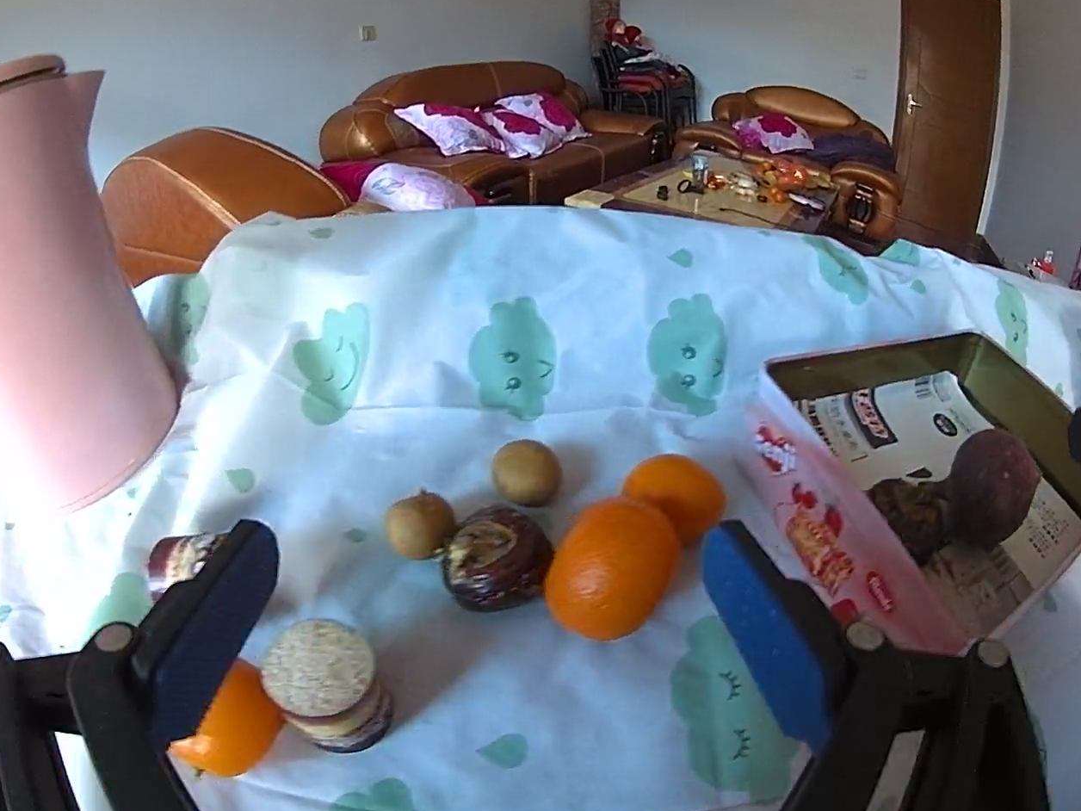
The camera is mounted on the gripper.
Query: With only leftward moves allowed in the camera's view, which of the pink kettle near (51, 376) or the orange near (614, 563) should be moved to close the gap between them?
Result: The orange.
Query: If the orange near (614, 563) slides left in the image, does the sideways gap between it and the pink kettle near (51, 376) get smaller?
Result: Yes.
